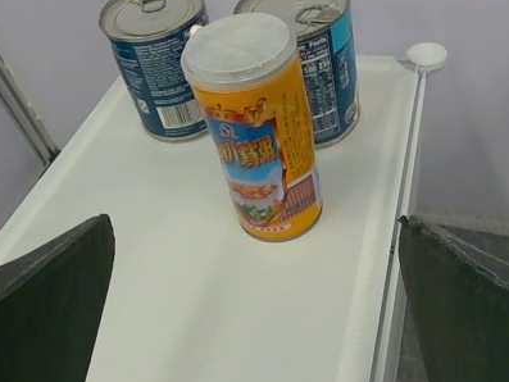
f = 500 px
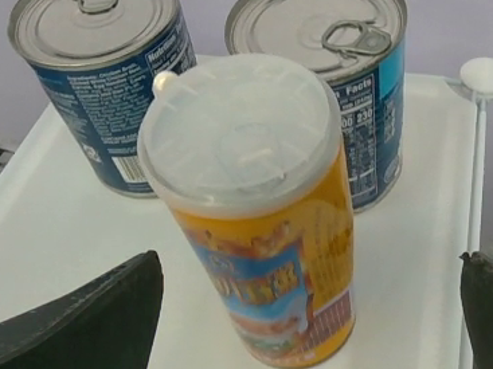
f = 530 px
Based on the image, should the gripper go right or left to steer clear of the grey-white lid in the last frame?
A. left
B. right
A. left

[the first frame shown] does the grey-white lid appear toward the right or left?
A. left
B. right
A. left

